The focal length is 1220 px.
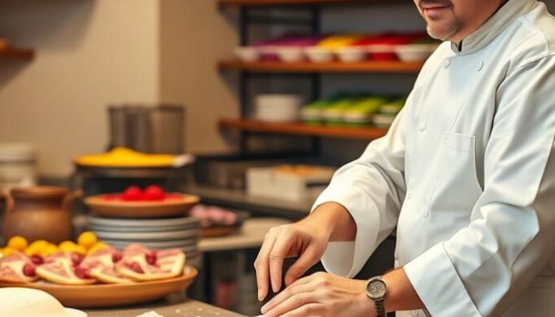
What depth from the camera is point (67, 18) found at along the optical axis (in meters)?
5.83

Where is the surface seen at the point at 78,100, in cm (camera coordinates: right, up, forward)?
(-96, 28, 585)

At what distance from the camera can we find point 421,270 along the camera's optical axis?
2203mm

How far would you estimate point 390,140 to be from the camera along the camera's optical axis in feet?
9.31

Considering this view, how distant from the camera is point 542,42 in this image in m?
2.37

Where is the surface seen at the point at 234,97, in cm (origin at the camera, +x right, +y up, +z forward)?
(-22, 31, 620)

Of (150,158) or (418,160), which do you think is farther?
(150,158)

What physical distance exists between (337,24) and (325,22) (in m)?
0.11

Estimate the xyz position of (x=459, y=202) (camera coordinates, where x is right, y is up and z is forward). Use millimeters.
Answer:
(372, -89, 2486)

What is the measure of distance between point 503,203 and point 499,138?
5.6 inches

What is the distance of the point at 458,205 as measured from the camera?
2.49 meters

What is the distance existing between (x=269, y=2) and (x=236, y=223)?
148cm

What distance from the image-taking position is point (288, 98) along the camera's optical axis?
5.77 m

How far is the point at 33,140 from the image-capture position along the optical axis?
5878 millimetres

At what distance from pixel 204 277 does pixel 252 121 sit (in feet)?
4.37

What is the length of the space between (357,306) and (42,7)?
4.04 meters

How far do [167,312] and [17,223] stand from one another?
0.76 metres

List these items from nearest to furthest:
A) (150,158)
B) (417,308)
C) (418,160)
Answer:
(417,308), (418,160), (150,158)

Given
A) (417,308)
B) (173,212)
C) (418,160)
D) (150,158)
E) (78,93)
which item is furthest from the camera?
(78,93)

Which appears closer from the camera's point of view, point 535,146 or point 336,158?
point 535,146

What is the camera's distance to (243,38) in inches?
241

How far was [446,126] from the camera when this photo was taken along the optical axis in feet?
8.31
